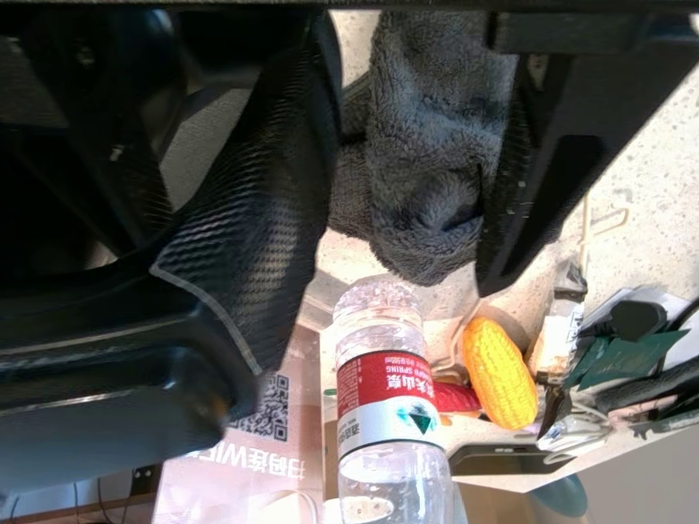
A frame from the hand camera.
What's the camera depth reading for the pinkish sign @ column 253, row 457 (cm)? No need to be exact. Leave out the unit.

27

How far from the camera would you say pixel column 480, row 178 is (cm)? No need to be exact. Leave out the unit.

21

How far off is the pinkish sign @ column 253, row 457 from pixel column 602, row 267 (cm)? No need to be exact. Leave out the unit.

27

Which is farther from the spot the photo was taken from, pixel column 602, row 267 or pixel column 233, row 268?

pixel column 602, row 267

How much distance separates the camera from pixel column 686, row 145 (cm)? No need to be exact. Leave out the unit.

26

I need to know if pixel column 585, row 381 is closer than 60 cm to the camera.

Yes.

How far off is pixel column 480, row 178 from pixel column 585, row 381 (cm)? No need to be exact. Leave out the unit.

29

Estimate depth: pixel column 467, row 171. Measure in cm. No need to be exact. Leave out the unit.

21

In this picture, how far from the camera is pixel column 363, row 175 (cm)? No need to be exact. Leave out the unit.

23

